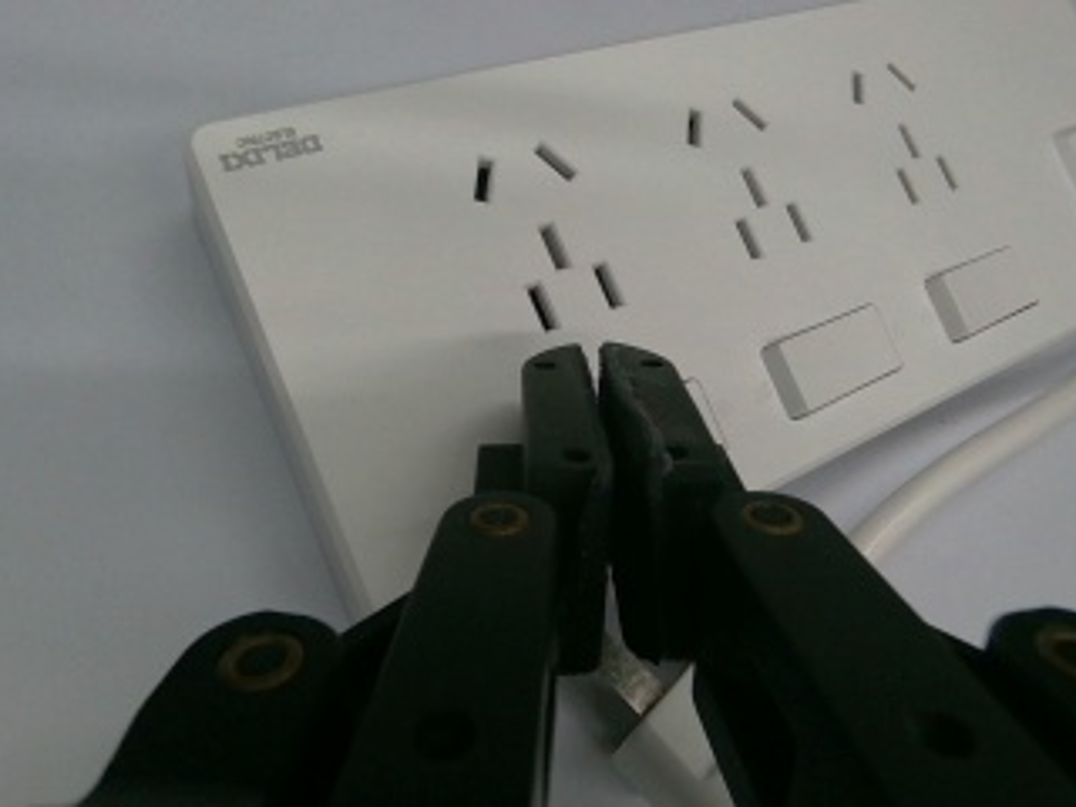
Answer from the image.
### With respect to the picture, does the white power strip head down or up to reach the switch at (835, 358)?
down

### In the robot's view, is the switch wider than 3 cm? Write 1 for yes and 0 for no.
0

